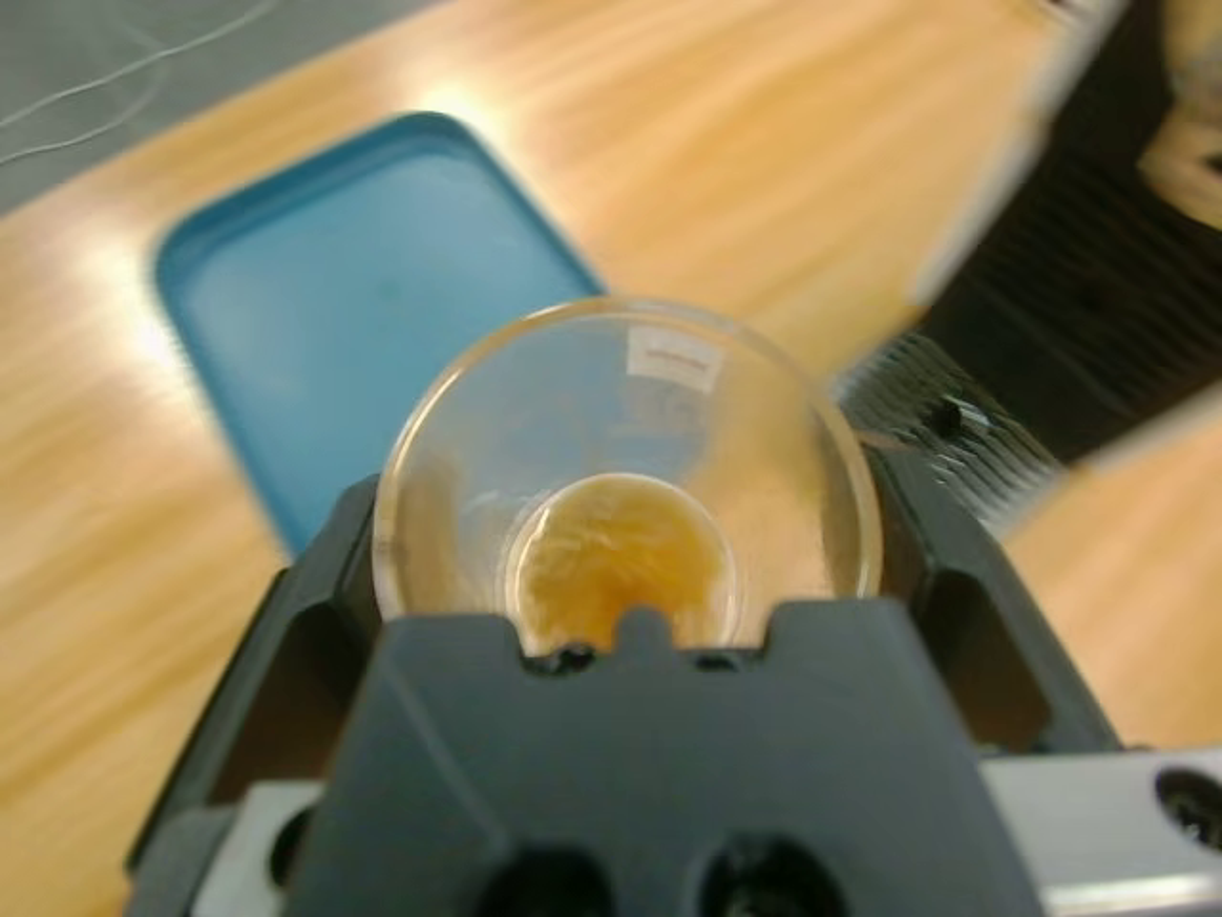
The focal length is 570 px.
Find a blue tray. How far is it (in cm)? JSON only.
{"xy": [325, 287], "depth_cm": 26.1}
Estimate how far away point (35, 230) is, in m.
0.270
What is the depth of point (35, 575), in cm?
21.8
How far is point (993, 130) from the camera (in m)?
0.306
